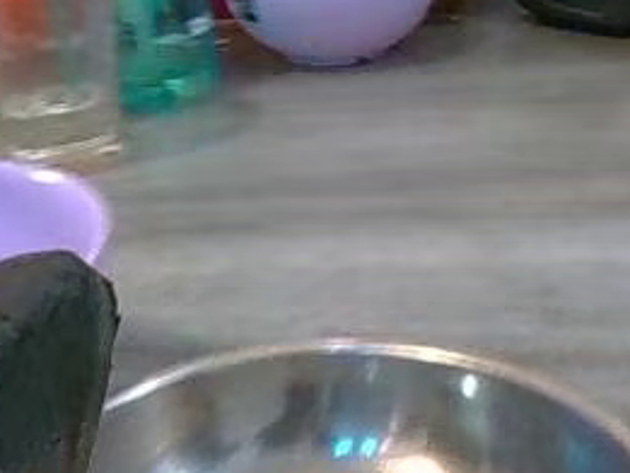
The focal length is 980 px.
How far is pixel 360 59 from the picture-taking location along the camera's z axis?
1.829ft

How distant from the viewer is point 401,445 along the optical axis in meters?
0.216

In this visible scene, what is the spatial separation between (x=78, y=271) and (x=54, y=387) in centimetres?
1.5

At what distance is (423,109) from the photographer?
47.9 centimetres

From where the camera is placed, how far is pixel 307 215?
0.382 m

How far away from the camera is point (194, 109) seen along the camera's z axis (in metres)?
0.514

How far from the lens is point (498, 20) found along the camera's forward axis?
0.624 m

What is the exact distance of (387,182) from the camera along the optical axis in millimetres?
403

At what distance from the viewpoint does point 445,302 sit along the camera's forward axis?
0.310 m

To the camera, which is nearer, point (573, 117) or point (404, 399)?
point (404, 399)

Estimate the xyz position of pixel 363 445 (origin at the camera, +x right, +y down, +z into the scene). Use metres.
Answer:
(0.011, 0.047, 0.218)

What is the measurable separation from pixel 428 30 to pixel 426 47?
0.125 feet

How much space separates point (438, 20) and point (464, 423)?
459 millimetres

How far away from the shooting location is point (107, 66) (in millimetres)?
459

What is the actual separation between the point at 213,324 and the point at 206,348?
0.014m

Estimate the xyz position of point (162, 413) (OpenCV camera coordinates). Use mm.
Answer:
(-35, 41, 225)

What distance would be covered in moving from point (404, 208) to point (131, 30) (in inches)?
7.34

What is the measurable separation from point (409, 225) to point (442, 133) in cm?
9.7

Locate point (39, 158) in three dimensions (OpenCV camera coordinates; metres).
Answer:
(-0.127, -0.036, 0.459)
